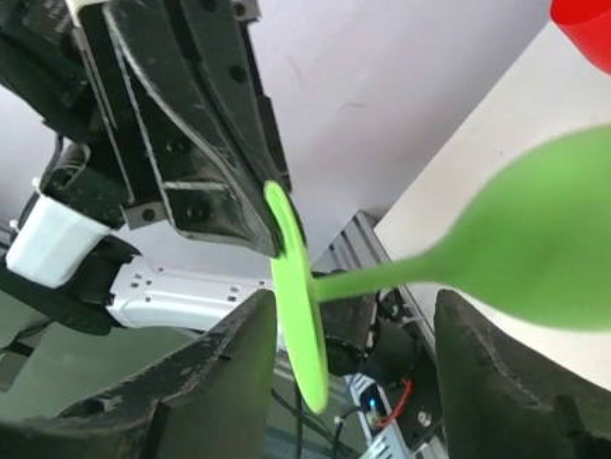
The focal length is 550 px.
Query: quick check: point (3,31) or point (304,247) closer to cam?
Result: point (304,247)
Query: Pick the nearer of point (572,210) and point (280,89).
Result: point (572,210)
Query: Depth to point (356,173), please.
Result: 824 mm
Query: Is point (437,325) less than 250 mm away from where the picture was taken? Return a boolean.
Result: true
